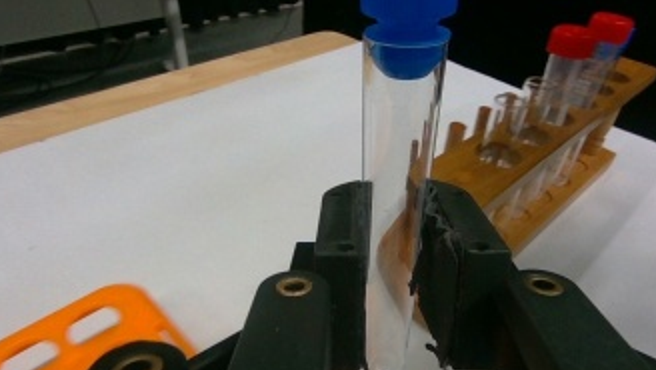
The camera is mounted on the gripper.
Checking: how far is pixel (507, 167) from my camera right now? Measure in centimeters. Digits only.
19.7
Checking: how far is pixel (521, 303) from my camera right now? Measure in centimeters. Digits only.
6.5
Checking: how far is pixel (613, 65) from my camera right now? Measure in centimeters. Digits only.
24.3
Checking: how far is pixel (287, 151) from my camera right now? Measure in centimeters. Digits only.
35.0
